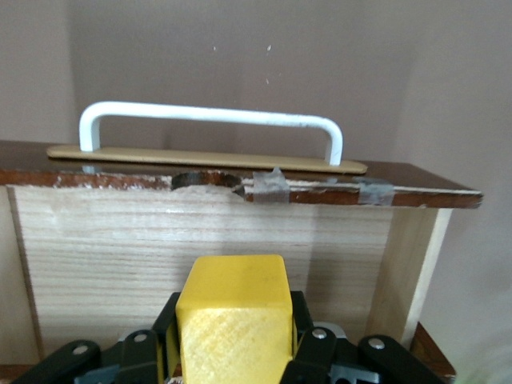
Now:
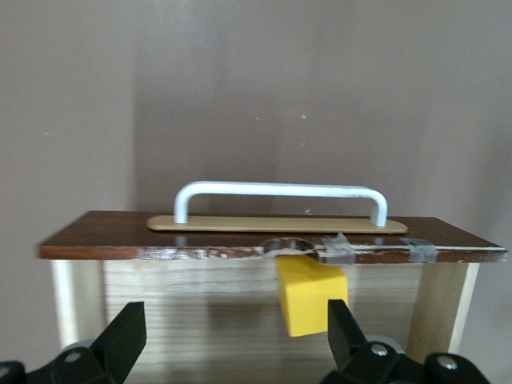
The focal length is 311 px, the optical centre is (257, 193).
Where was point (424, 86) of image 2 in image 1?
[415, 14]
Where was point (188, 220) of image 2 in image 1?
[98, 148]
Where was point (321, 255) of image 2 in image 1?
[246, 191]
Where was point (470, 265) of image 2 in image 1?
[439, 214]
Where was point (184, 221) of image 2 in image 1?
[91, 148]
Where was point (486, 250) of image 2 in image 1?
[457, 193]
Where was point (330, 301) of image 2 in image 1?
on the gripper
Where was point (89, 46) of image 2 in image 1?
out of view
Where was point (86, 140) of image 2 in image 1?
[16, 69]
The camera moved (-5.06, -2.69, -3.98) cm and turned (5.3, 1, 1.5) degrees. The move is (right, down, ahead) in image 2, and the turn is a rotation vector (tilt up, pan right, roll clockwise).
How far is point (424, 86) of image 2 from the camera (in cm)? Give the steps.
Same point in image 1: (415, 14)
Lens distortion: small
Without the rotation = (415, 14) rotated by (-5.3, -1, -1.5) degrees = (397, 48)
Shift in y = 48 - 86 = -38 px
Pixels from centre = 48 - 193 = -145 px
Depth = (focal length × move down - pixels from centre × move ahead) / shift = (311 × (-2.69) - (-145) × (-3.98)) / (-38) = (-836.59 - 577.1) / (-38) = -1413.69 / (-38) = 37.2 cm
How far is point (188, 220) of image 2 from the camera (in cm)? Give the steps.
Same point in image 1: (98, 148)
Lens distortion: small
Without the rotation = (98, 148) rotated by (-5.3, -1, -1.5) degrees = (92, 181)
Shift in x = 92 - 188 = -96 px
Pixels from centre = 92 - 257 = -165 px
Depth = (focal length × move right - pixels from centre × move ahead) / shift = (311 × (-5.06) - (-165) × (-3.98)) / (-96) = (-1573.66 - 656.7) / (-96) = -2230.36 / (-96) = 23.2 cm
